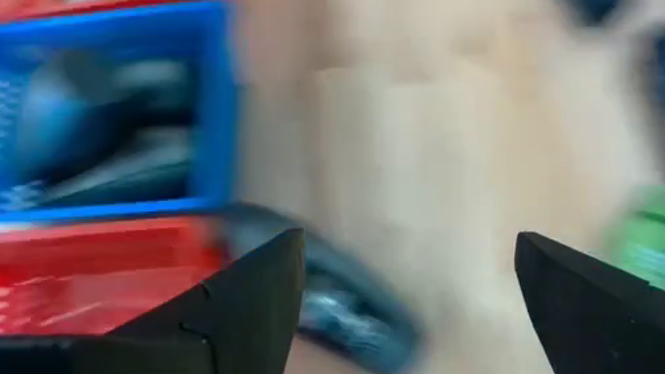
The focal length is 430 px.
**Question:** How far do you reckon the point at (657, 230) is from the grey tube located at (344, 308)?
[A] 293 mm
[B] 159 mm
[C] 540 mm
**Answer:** [B] 159 mm

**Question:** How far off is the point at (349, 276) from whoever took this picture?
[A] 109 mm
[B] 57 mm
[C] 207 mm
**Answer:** [C] 207 mm

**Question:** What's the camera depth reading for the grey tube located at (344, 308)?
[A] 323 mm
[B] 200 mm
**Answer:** [B] 200 mm

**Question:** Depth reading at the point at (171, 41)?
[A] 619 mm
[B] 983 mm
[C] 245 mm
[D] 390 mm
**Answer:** [C] 245 mm

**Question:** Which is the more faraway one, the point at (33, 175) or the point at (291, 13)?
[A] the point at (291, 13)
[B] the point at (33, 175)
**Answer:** [A] the point at (291, 13)

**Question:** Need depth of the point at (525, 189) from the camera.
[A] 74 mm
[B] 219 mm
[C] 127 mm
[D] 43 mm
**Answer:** [B] 219 mm

